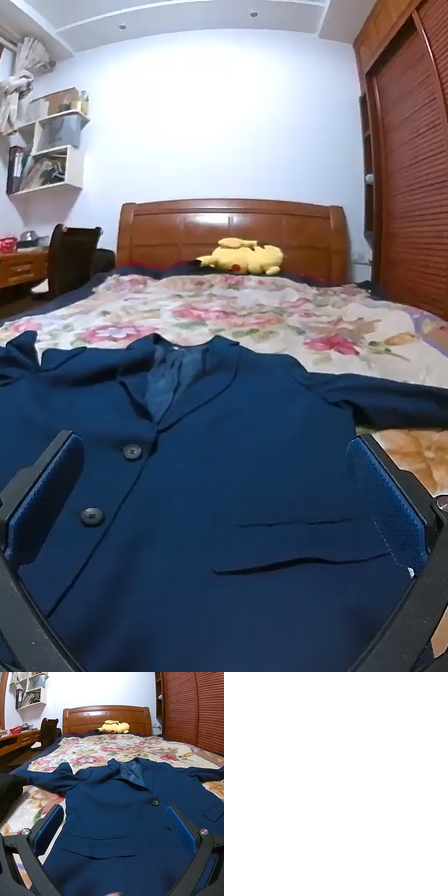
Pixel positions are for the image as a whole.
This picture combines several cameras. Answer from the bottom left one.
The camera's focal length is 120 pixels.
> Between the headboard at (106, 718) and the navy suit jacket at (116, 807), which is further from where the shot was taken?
the headboard
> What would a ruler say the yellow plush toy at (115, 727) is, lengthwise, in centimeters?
39.7 centimeters
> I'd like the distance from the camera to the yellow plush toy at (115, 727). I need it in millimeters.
1646 millimeters
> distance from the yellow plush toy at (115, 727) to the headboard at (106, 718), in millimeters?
295 millimeters
